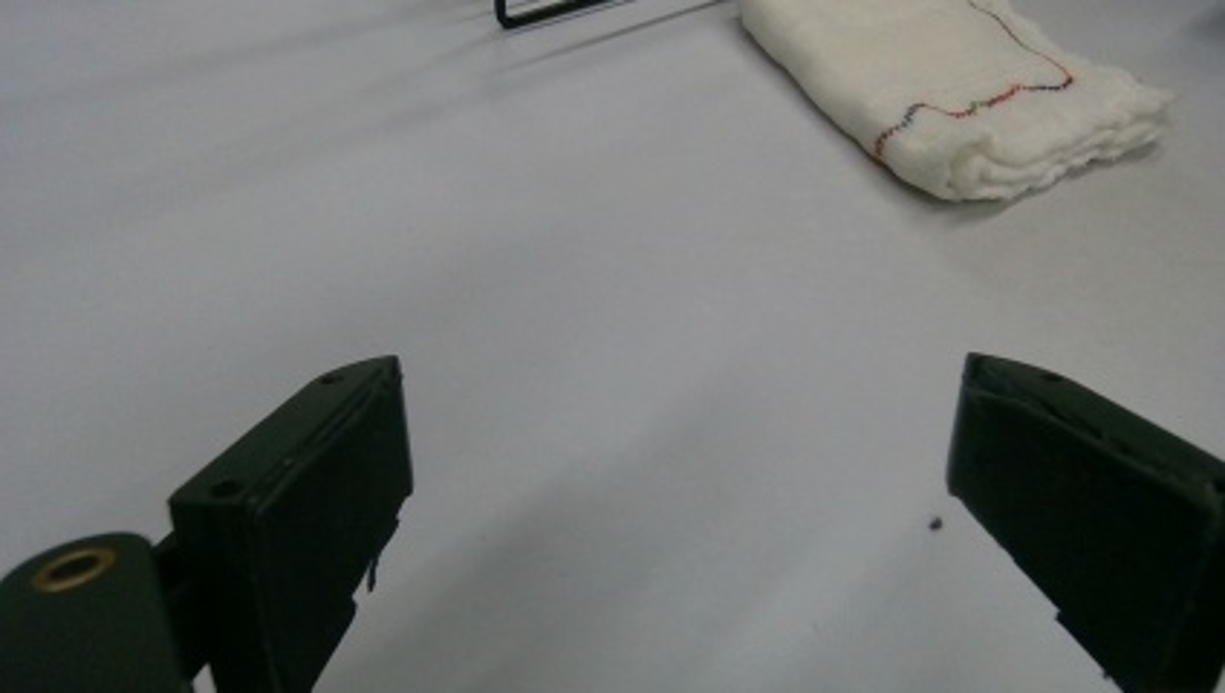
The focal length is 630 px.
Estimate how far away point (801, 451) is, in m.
0.155
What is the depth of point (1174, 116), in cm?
27.5
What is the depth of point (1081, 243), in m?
0.216
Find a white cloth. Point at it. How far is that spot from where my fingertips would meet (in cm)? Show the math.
Where the fingertips would meet: pixel (667, 388), depth: about 11.4 cm
White cloth: pixel (975, 108), depth: about 22.9 cm
Forward = object depth - fingertip depth = 22.9 - 11.4 = 11.5 cm
Right of the fingertips: about 12.3 cm
Down from the fingertips: about -9.5 cm
Straight-line distance = sqrt(forward^2 + right^2 + down^2) = sqrt(11.5^2 + 12.3^2 + (-9.5)^2) = 19.3 cm
